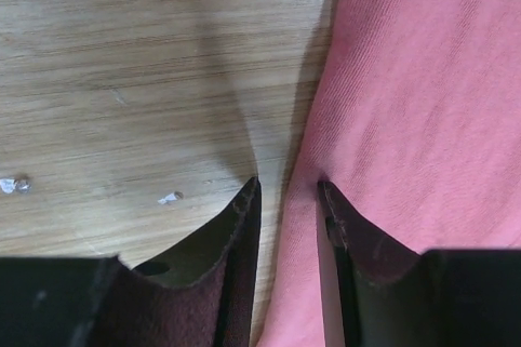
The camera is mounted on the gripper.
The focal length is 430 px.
- Would cropping away the left half of the photo leave the part of the cloth at pixel x=478, y=116 in it? Return JSON.
- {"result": "yes"}
- Which way should a virtual pan shift the view, right or left, so that the small white paper scrap at pixel x=8, y=185 drifts toward the centre? Return JSON.
- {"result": "left"}
